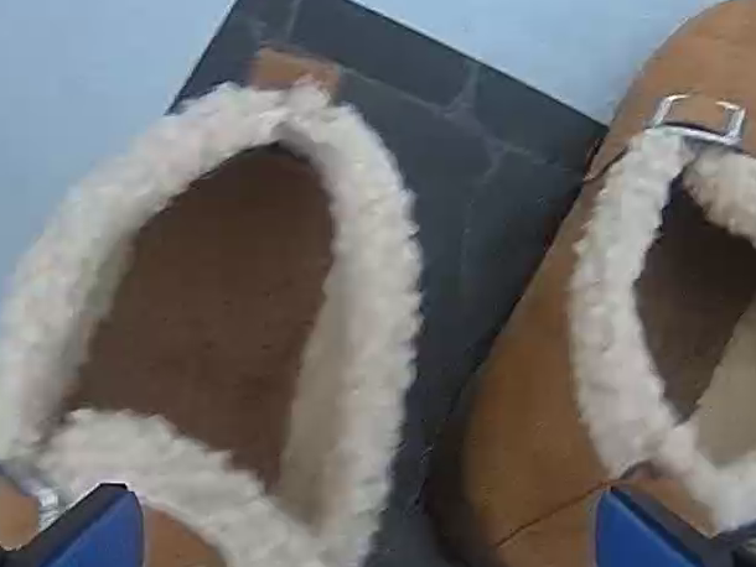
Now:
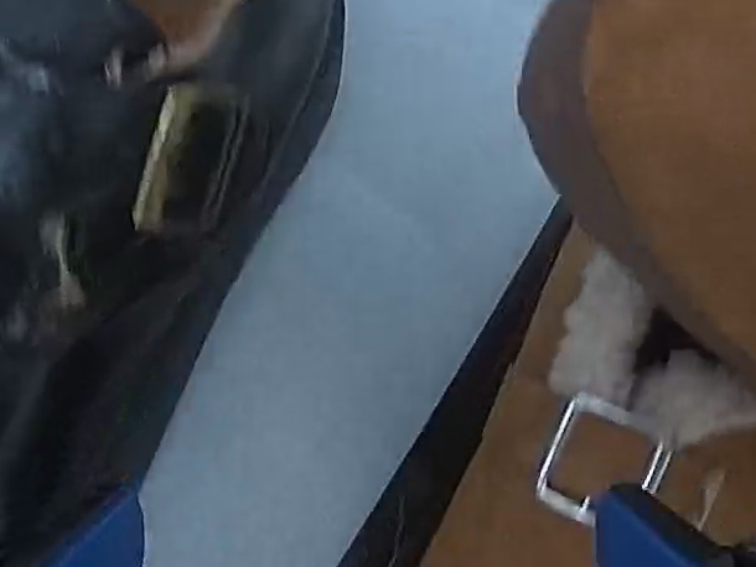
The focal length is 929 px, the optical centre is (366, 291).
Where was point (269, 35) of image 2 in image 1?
out of view
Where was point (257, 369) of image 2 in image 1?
out of view
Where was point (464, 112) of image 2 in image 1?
[34, 113]
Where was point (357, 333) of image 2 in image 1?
out of view
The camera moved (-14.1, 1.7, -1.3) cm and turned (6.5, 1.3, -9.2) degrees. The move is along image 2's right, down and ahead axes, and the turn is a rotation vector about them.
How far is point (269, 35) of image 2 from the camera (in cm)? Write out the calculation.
Same point in image 1: out of view, so can't triangulate
Depth ~ 20.8 cm
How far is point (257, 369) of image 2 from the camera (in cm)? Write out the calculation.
Same point in image 1: out of view, so can't triangulate
Depth ~ 25.5 cm
